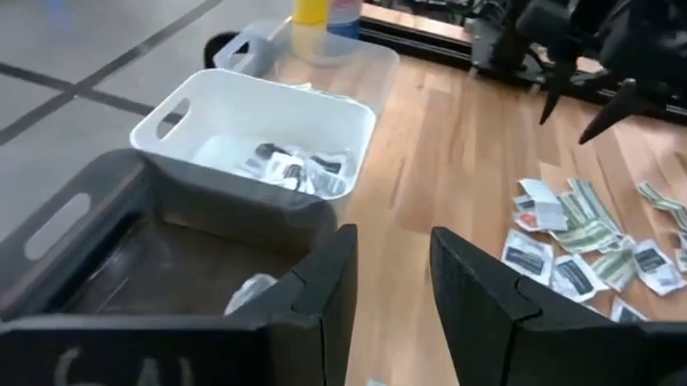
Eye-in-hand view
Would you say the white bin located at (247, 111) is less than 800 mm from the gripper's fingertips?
Yes.
